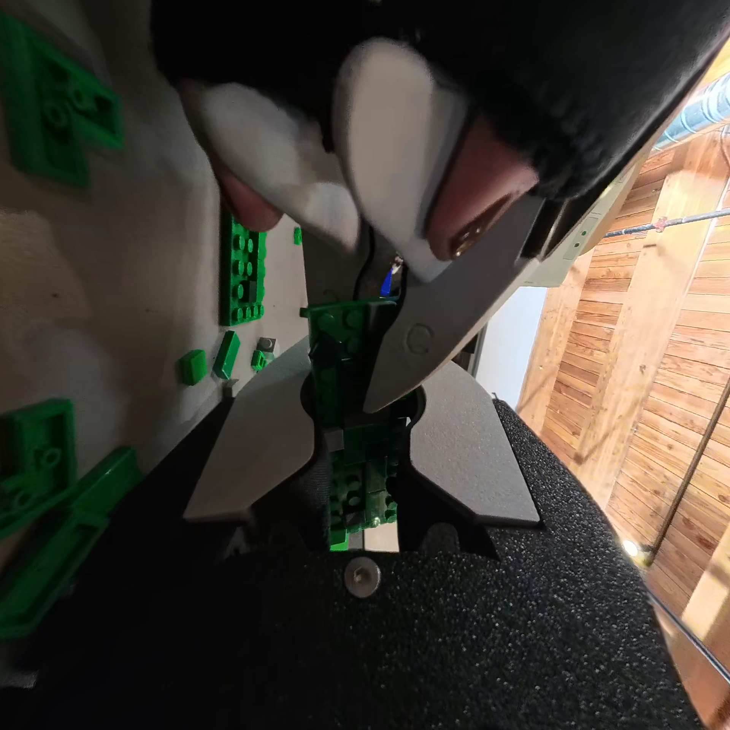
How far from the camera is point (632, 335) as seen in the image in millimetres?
2656

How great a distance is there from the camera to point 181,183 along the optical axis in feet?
0.244

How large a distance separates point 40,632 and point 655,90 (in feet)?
0.375

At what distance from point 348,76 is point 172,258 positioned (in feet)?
0.203

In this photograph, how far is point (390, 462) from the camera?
0.368 feet

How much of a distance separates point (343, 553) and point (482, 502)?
3.1 cm

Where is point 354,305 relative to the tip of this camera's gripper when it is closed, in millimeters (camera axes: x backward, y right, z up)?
(58, -3, 7)

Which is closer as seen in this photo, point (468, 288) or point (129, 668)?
point (129, 668)

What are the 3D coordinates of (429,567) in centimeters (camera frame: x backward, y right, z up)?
(-5.0, 1.1, -3.3)

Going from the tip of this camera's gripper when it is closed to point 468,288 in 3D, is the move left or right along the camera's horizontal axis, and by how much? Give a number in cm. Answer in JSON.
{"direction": "right", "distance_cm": 2.3}

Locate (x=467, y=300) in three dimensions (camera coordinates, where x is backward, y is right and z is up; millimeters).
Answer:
(-69, 23, 15)

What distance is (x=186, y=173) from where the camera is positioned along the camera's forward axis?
7.6 cm

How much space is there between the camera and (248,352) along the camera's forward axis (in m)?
0.135

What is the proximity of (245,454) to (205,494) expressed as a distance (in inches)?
0.47

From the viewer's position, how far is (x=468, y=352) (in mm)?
4134

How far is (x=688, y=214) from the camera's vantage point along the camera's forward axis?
2.378m

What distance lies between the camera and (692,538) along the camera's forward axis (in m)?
2.313

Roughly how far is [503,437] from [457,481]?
0.067 feet

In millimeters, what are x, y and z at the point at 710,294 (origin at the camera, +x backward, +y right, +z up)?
(-2360, 2665, 541)

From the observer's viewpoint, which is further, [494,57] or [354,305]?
[354,305]

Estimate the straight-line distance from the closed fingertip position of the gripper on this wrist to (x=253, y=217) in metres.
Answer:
0.089

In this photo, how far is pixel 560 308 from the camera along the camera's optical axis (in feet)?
12.448

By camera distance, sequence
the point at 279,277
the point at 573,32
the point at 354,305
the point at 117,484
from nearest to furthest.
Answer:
1. the point at 573,32
2. the point at 117,484
3. the point at 354,305
4. the point at 279,277

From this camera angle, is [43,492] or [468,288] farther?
[468,288]

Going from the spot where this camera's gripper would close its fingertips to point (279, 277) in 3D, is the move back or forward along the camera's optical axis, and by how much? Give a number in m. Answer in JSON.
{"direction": "forward", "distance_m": 0.028}

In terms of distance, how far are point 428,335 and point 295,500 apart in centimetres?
4.9

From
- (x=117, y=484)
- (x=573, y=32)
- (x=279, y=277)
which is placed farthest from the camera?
(x=279, y=277)
